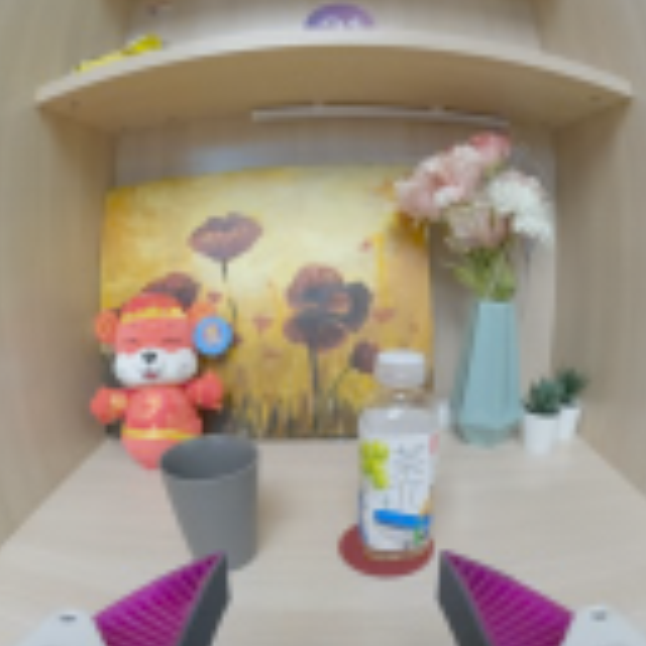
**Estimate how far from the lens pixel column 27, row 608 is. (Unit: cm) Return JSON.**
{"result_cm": 25.4}

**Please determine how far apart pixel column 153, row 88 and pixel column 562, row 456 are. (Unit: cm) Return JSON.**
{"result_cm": 73.8}

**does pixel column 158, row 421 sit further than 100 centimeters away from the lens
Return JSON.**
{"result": false}

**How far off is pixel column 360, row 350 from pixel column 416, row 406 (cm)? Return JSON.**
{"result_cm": 28.1}

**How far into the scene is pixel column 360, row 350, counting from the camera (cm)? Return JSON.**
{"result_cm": 61.5}

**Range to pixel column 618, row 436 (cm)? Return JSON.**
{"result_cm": 48.2}

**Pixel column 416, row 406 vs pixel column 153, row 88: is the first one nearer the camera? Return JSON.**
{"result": true}

